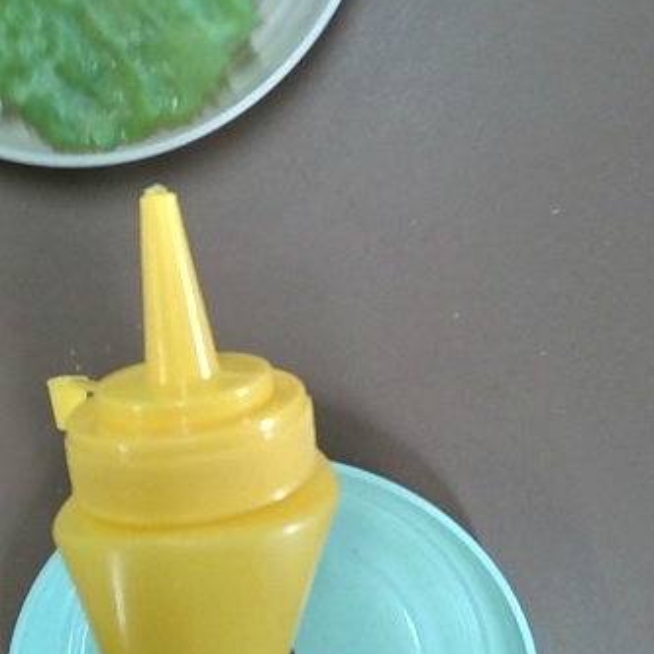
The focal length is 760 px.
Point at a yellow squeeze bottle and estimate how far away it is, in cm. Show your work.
Pixel: (193, 523)
Edges: (59, 511), (334, 504)
Span in the image = sqrt((334 - 59)^2 + (511 - 504)^2) = 275 px
Actual span ≈ 3.8 cm
Depth = focal length * actual span / span in the image = 760 * 3.8 / 275 = 10.5 cm
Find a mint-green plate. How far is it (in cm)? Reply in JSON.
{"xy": [411, 607], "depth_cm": 29.2}
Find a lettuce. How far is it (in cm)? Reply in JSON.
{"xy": [97, 4], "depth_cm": 23.2}
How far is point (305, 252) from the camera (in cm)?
28.0
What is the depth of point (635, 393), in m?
0.286
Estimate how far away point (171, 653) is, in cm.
9.8
